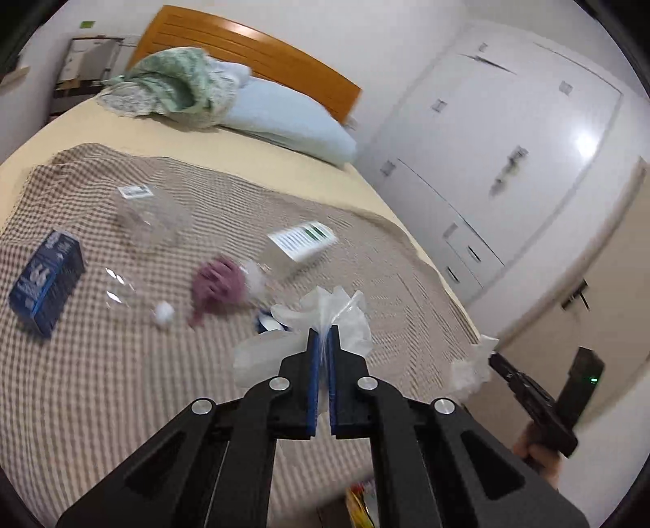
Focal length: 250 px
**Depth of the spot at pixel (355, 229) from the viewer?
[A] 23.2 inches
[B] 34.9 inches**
[B]

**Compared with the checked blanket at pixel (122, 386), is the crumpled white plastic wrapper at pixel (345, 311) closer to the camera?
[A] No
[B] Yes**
[B]

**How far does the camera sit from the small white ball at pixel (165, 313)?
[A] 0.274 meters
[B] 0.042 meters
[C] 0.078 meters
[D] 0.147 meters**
[A]

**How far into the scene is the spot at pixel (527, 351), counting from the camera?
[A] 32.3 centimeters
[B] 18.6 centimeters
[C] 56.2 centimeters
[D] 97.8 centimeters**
[D]

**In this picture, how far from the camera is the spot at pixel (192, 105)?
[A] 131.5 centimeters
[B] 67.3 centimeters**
[B]

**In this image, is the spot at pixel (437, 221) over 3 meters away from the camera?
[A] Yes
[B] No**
[B]

